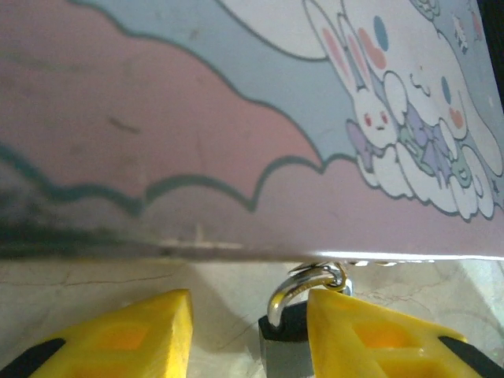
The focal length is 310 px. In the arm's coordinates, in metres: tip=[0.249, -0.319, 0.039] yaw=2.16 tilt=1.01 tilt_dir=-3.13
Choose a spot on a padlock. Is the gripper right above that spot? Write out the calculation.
Padlock: at (286, 356)
Where the gripper would land: (212, 305)
Offset right in the image ~ 0.015 m
Offset up in the image ~ -0.015 m
Image right, in the arm's axes = (cos(yaw), sin(yaw)) = (cos(2.16), sin(2.16)) = (-0.556, 0.831)
Image up, in the arm's axes = (-sin(yaw), cos(yaw)) = (-0.831, -0.556)
Move = offset right * image right + offset up * image up = 0.015 * (-0.556, 0.831) + (-0.015) * (-0.831, -0.556) = (0.004, 0.021) m
New position = tip + move = (0.249, -0.319) + (0.004, 0.021) = (0.253, -0.298) m
Length of the move = sqrt(0.004**2 + 0.021**2) = 0.021 m
Lined up (within 0.02 m)? 0.021 >= 0.02, so no
